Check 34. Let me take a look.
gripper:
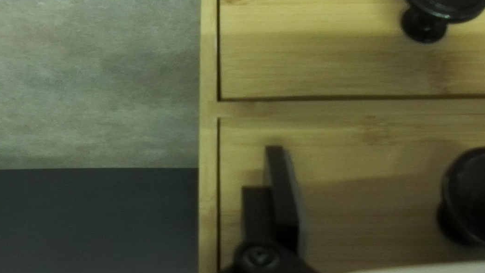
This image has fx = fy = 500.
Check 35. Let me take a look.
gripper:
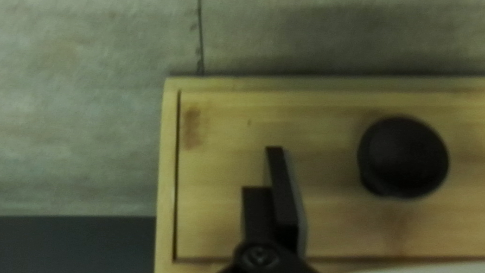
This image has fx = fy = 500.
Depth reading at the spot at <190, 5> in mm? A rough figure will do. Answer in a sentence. I'd say 164 mm.
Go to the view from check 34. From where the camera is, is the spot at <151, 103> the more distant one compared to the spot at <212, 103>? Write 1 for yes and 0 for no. 1
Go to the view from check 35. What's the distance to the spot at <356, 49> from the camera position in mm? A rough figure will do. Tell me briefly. Maybe 194 mm.
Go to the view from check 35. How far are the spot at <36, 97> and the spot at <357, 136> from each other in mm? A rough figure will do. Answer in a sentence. It comes to 145 mm.
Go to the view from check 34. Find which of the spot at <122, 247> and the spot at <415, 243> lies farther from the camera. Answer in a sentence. It would be the spot at <122, 247>.
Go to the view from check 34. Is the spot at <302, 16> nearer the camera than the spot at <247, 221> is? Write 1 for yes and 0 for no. 0
